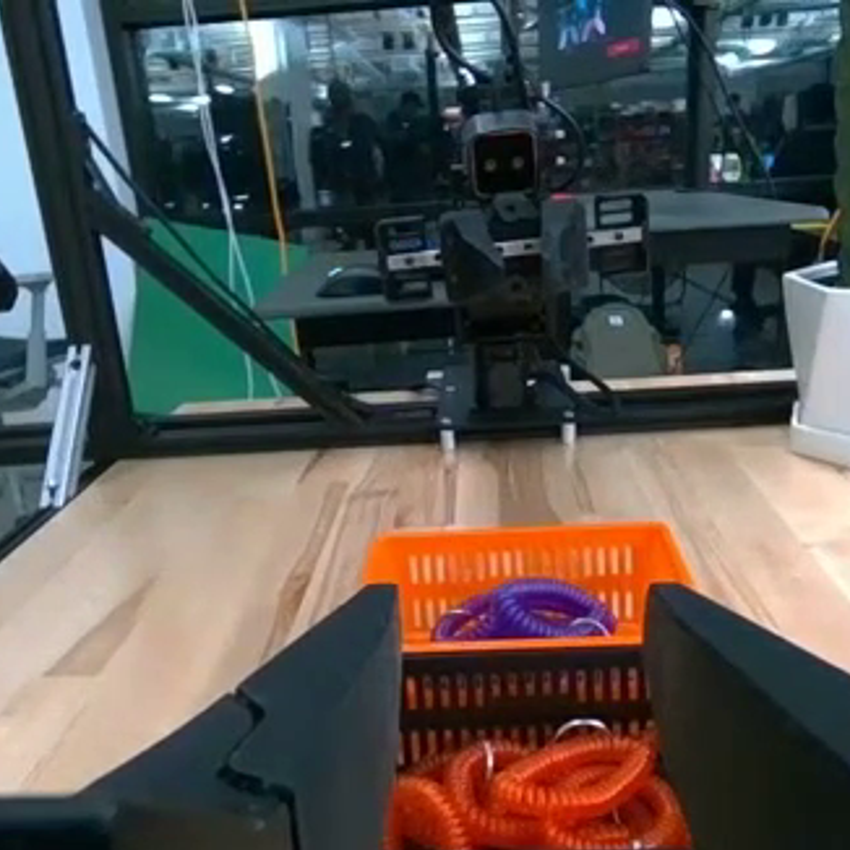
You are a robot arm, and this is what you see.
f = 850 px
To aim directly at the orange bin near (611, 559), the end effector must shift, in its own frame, down.
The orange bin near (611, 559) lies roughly 341 millimetres from the fingertips.
